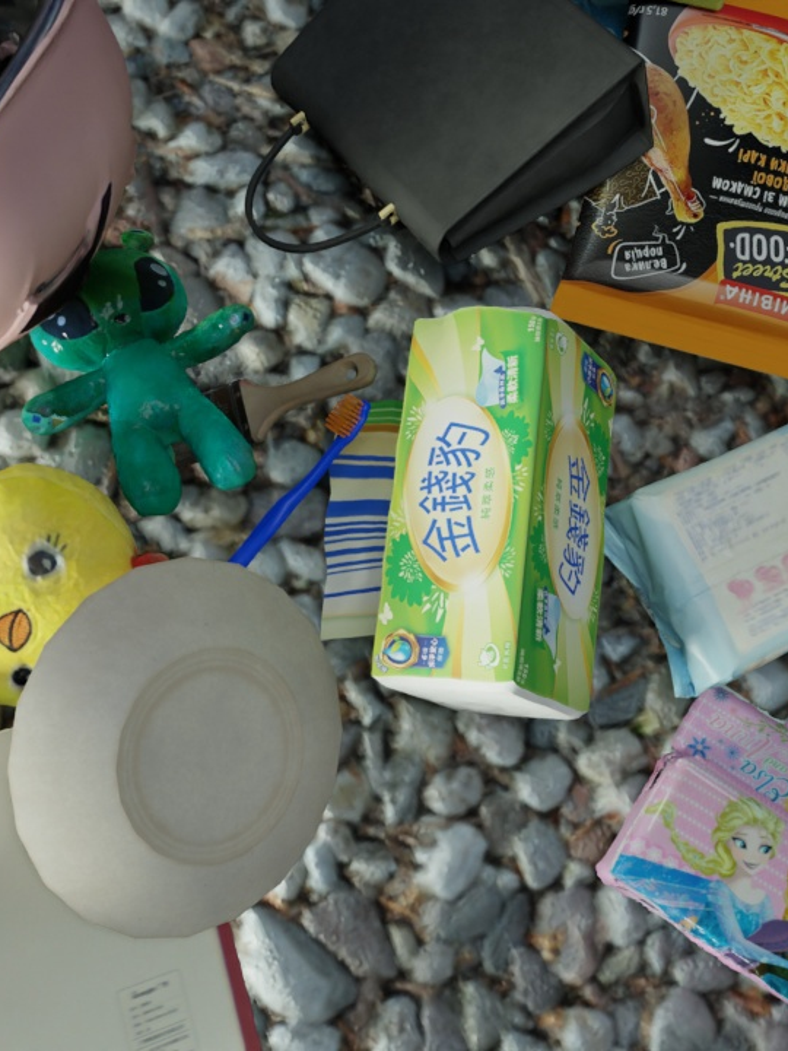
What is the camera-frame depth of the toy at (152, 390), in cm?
70.8
